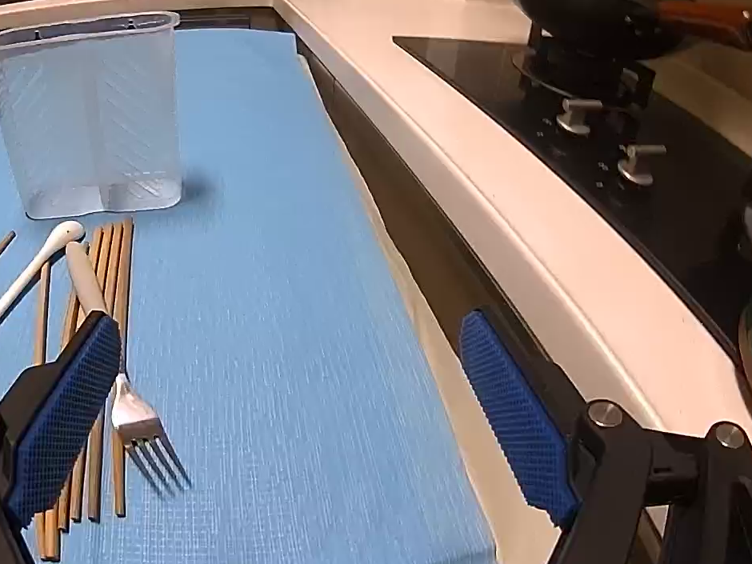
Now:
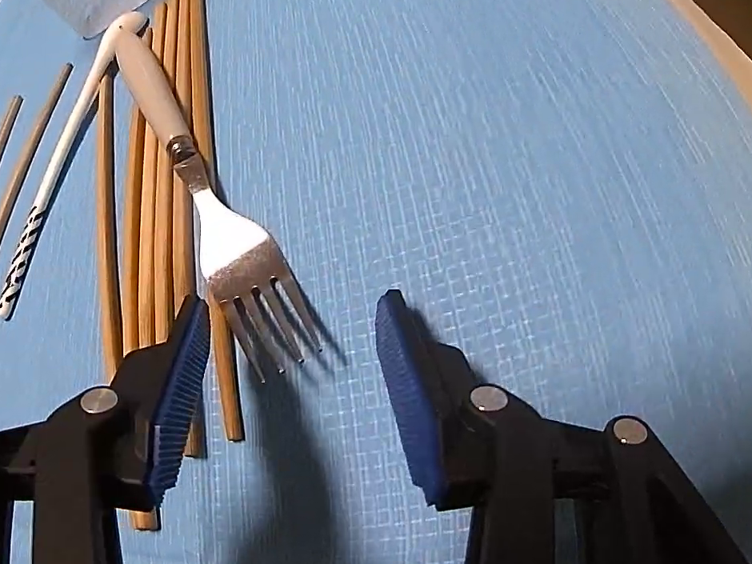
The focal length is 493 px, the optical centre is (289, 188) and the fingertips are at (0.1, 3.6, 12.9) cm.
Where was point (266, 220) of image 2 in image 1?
[154, 404]
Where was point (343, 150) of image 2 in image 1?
[206, 378]
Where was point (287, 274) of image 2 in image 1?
[164, 435]
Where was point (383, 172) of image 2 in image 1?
[227, 396]
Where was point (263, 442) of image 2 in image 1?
[138, 520]
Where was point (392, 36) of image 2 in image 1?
[247, 320]
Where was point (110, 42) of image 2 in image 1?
[57, 239]
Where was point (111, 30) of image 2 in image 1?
[59, 230]
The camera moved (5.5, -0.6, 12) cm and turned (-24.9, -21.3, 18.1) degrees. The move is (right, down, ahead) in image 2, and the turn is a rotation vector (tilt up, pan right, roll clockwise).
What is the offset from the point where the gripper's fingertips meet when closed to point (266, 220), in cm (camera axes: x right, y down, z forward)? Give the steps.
Same point in image 1: (154, 404)
Lens distortion: too large to triangulate
Depth by eye ≈ 16.1 cm
Right of the camera = (x - centre x) × depth / focal length = (266 - 289) × 16.1 / 493 = -0.8 cm
Down from the camera = (y - centre y) × depth / focal length = (220 - 188) × 16.1 / 493 = 1.0 cm
Offset = (right, down, depth) - fingertips = (-0.8, 1.0, 16.1) - (0.1, 3.6, 12.9) = (-0.9, -2.6, 3.2) cm
Would the fingertips close on that exact spot? no
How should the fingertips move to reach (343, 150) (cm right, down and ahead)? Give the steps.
Same point in image 1: (206, 378)
Lens distortion: small
With the camera's turn undone = (206, 378) rotated by (24.9, 21.3, -18.1) degrees = (418, 144)
Shift in x = 418 - 343 = 75 px
Pixels from centre = 418 - 289 = 129 px
Depth = (focal length × move right - pixels from centre × move ahead) / shift = (493 × 5.5 - 129 × 12) / 75 = (2711.5 - 1548) / 75 = 1163.5 / 75 = 15.5 cm
Right of the camera = (x - centre x) × depth / focal length = (343 - 289) × 15.5 / 493 = 1.7 cm
Down from the camera = (y - centre y) × depth / focal length = (150 - 188) × 15.5 / 493 = -1.2 cm
Offset = (right, down, depth) - fingertips = (1.7, -1.2, 15.5) - (0.1, 3.6, 12.9) = (1.6, -4.8, 2.6) cm
Would the fingertips close on that exact spot? no
